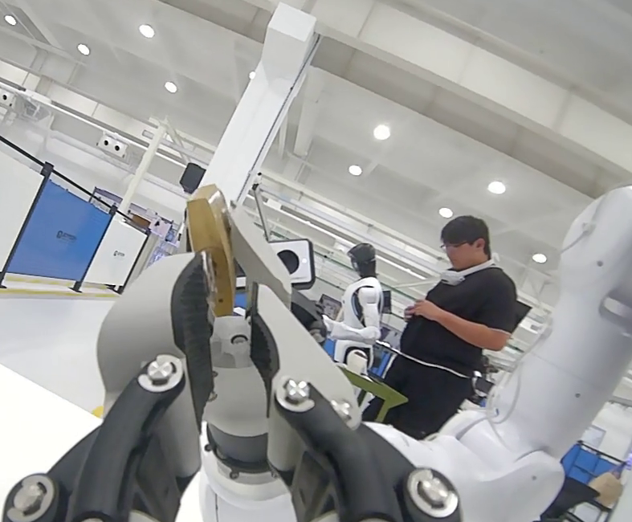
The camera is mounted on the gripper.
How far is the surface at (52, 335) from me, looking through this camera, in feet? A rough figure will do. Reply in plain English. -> The distance between the lens and the surface at (52, 335) is 8 ft.
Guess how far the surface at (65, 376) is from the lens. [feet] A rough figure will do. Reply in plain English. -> The depth of the surface at (65, 376) is 7 ft.
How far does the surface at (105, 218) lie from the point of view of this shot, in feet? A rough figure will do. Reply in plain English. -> The range from the camera to the surface at (105, 218) is 14 ft.
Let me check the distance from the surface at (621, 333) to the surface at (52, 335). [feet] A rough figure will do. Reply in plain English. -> The vector from the surface at (621, 333) to the surface at (52, 335) has a length of 10 ft.
